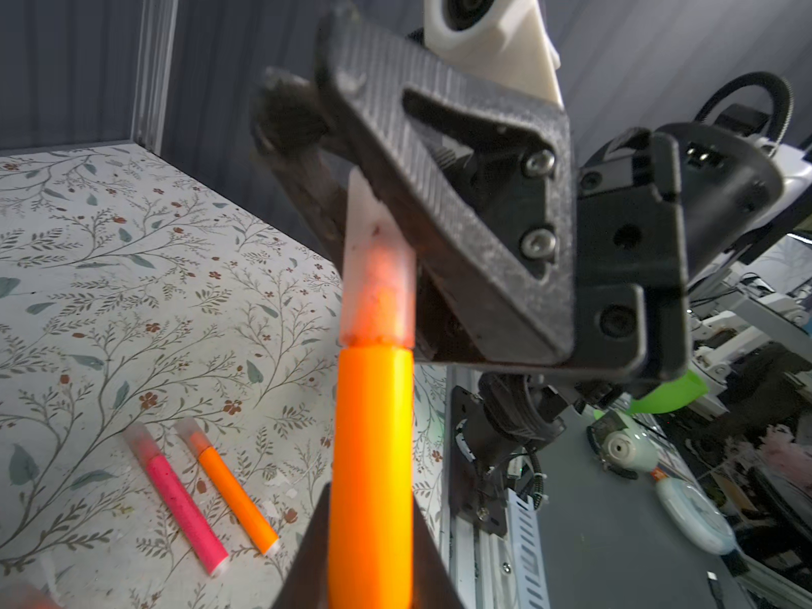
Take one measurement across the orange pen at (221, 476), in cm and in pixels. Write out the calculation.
Real size ≈ 13.4 cm
Edges: (181, 419), (274, 552)
Size in the image = √((274 − 181)² + (552 − 419)²) = 162 px
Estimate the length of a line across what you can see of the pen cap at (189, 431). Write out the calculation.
Real size ≈ 3.6 cm
Edges: (180, 419), (204, 450)
Size in the image = √((204 − 180)² + (450 − 419)²) = 39 px
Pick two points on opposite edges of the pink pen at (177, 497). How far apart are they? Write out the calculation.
Real size ≈ 13.3 cm
Edges: (131, 424), (223, 571)
Size in the image = √((223 − 131)² + (571 − 424)²) = 173 px
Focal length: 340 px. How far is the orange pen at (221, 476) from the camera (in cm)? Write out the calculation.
Depth = focal length × real size ÷ size in the image = 340 × 13.4 ÷ 162 = 28.1 cm
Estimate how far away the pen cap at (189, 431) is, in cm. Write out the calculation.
Depth = focal length × real size ÷ size in the image = 340 × 3.6 ÷ 39 = 31.4 cm
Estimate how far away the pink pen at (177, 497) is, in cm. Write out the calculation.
Depth = focal length × real size ÷ size in the image = 340 × 13.3 ÷ 173 = 26.1 cm
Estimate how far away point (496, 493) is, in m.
0.408
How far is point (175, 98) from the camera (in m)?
0.676
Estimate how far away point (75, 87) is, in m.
0.553
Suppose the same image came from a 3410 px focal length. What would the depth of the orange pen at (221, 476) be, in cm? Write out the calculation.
Depth = focal length × real size ÷ size in the image = 3410 × 13.4 ÷ 162 = 282.1 cm
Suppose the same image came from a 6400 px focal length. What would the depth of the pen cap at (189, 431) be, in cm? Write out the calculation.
Depth = focal length × real size ÷ size in the image = 6400 × 3.6 ÷ 39 = 590.8 cm
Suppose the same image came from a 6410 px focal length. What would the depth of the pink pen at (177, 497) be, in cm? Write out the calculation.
Depth = focal length × real size ÷ size in the image = 6410 × 13.3 ÷ 173 = 492.8 cm
